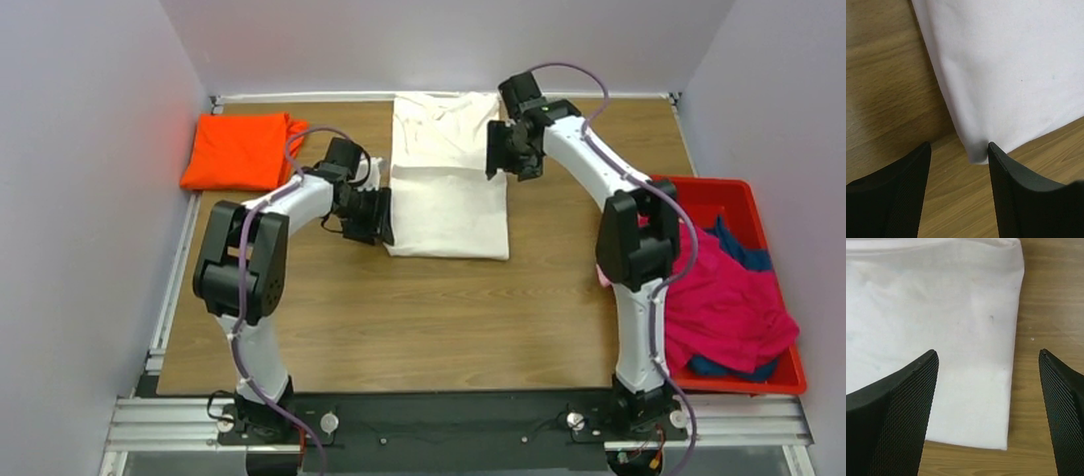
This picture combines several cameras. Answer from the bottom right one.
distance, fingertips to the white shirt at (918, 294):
94 millimeters
